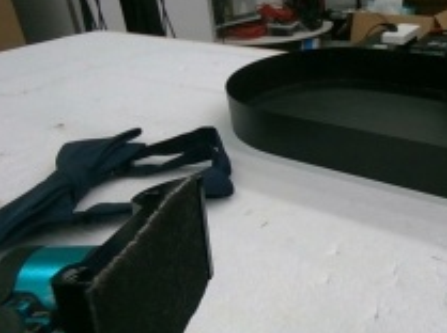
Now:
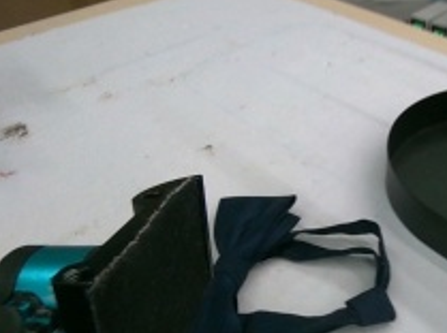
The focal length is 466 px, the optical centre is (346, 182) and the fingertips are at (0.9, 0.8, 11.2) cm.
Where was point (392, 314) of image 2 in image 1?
[231, 191]
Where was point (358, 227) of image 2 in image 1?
[199, 137]
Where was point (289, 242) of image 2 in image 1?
[134, 164]
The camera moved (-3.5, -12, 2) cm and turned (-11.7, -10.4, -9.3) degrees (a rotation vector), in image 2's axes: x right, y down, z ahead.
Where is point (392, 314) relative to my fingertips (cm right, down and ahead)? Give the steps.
Match in image 1: (231, 191)
Lens distortion: small
Corrected for the turn = (231, 191) rotated by (11.7, 10.4, 9.3) degrees = (324, 84)
Disparity in y = 84 - 314 = -230 px
Pixels from centre = 84 - 182 = -98 px
Depth = (focal length · move down - pixels from centre · move ahead) / disparity = (466 · (-12) - (-98) · 2) / (-230) = (-5592 - (-196)) / (-230) = -5396 / (-230) = 23.5 cm
Right of the camera = (x - centre x) · depth / focal length = (392 - 346) · 23.5 / 466 = 2.3 cm
Down from the camera = (y - centre y) · depth / focal length = (314 - 182) · 23.5 / 466 = 6.7 cm
Offset = (right, down, depth) - fingertips = (2.3, 6.7, 23.5) - (0.9, 0.8, 11.2) = (1.4, 5.9, 12.3) cm
Between the fingers? no
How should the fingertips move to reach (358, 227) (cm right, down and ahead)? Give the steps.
Match in image 1: (199, 137)
Lens distortion: small
Corrected for the turn = (199, 137) rotated by (11.7, 10.4, 9.3) degrees = (300, 25)
Disparity in y = 25 - 227 = -202 px
Pixels from centre = 25 - 182 = -157 px
Depth = (focal length · move down - pixels from centre · move ahead) / disparity = (466 · (-12) - (-157) · 2) / (-202) = (-5592 - (-314)) / (-202) = -5278 / (-202) = 26.1 cm
Right of the camera = (x - centre x) · depth / focal length = (358 - 346) · 26.1 / 466 = 0.7 cm
Down from the camera = (y - centre y) · depth / focal length = (227 - 182) · 26.1 / 466 = 2.5 cm
Offset = (right, down, depth) - fingertips = (0.7, 2.5, 26.1) - (0.9, 0.8, 11.2) = (-0.2, 1.7, 14.9) cm
Between the fingers? no
